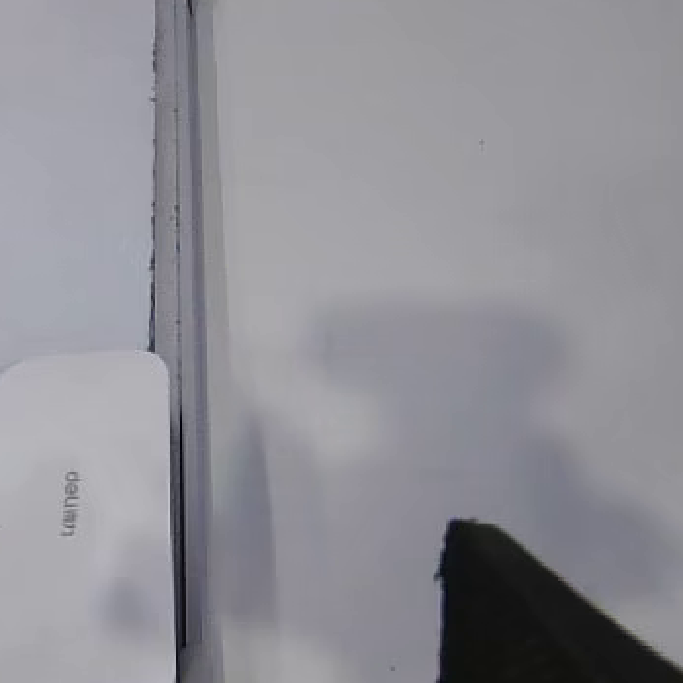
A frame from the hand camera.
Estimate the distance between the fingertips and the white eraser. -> 7.1 inches.
